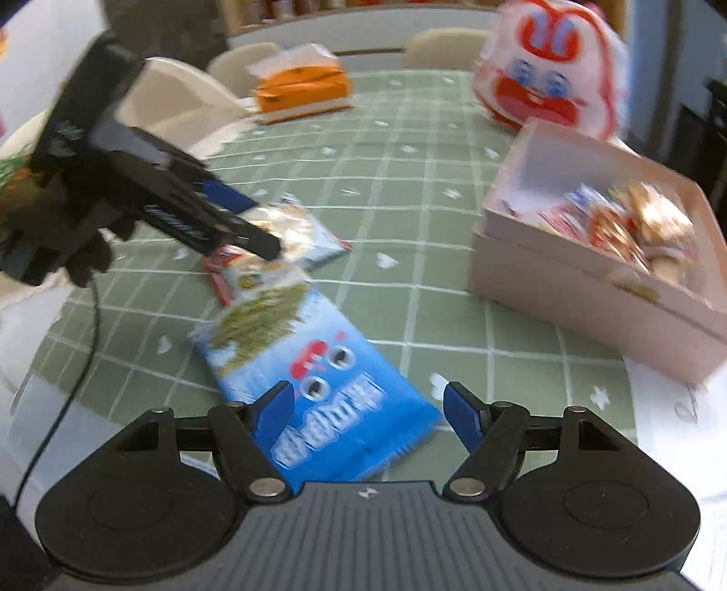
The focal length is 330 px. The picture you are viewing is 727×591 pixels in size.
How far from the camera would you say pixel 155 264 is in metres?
0.291

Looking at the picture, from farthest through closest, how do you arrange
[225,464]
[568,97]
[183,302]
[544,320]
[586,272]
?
[568,97] → [183,302] → [544,320] → [586,272] → [225,464]

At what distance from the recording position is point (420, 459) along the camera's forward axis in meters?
0.161

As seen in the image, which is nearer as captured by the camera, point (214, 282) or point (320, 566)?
point (320, 566)

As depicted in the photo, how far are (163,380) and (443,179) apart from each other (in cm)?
31.0

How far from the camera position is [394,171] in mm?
341

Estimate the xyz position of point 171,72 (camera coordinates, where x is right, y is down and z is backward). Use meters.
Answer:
(-0.358, -0.430, -0.432)

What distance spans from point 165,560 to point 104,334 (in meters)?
0.295

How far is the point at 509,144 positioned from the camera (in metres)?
0.370

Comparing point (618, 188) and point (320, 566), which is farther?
point (618, 188)

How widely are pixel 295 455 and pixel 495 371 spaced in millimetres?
120

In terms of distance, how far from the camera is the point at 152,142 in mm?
207

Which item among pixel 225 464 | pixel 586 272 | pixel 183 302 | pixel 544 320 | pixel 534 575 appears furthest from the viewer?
pixel 183 302

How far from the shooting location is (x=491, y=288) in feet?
0.700

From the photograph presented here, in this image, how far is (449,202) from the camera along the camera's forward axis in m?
0.296

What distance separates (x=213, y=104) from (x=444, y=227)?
523mm

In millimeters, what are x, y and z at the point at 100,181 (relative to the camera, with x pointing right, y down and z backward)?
(-152, -72, -139)

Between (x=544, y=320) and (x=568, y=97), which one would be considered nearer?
(x=544, y=320)

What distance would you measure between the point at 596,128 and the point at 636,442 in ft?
1.173

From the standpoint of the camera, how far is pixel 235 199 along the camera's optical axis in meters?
0.261

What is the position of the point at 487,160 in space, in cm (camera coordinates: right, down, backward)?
(13.8, -16.8, -34.5)

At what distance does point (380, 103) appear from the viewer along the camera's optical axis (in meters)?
0.502

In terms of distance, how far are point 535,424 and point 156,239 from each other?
0.386m
